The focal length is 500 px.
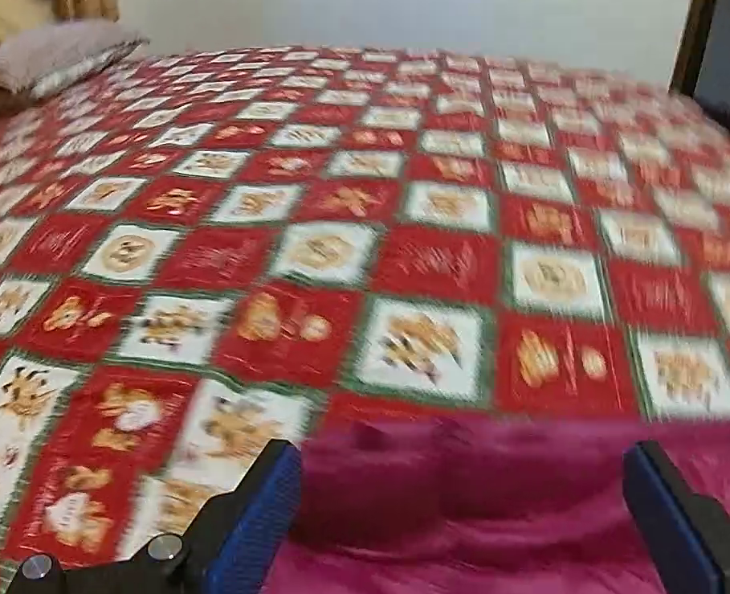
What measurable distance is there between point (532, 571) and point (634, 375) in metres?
0.184

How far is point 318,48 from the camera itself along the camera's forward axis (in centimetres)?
119.0

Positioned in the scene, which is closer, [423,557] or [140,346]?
[423,557]

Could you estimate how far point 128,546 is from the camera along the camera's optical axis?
0.215 metres

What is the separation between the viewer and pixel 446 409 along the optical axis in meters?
0.287

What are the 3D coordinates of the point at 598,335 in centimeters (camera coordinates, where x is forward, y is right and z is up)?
(33.3, 17.0, -2.8)

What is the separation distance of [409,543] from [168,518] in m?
0.131

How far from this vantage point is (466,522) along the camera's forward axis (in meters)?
0.185

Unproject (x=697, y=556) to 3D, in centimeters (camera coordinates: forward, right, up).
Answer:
(6.2, 5.5, -4.5)

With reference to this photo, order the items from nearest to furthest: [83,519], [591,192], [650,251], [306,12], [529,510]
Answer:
[529,510] → [83,519] → [650,251] → [591,192] → [306,12]

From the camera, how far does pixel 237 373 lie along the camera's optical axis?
0.310 m

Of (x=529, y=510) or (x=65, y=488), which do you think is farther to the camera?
(x=65, y=488)

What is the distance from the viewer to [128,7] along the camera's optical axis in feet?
5.575

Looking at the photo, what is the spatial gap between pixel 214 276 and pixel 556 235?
12.04 inches

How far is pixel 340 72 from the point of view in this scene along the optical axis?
948 mm

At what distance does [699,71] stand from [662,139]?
356.7 centimetres

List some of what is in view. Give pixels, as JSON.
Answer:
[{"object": "grey pillow", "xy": [46, 59]}]

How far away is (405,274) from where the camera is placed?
1.268ft
